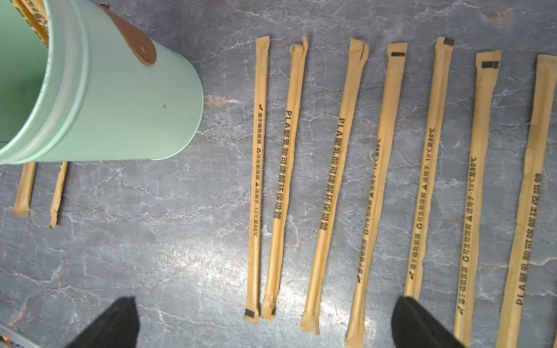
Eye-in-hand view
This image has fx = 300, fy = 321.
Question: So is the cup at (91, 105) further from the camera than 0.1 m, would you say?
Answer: Yes

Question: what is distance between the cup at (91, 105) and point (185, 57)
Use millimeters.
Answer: About 144 mm apart.

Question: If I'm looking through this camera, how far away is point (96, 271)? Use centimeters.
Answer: Its depth is about 31.7 cm.

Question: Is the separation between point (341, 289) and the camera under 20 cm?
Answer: No

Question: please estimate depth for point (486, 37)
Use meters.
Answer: I'd estimate 0.230 m.

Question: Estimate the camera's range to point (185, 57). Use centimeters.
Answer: Roughly 28.4 cm.

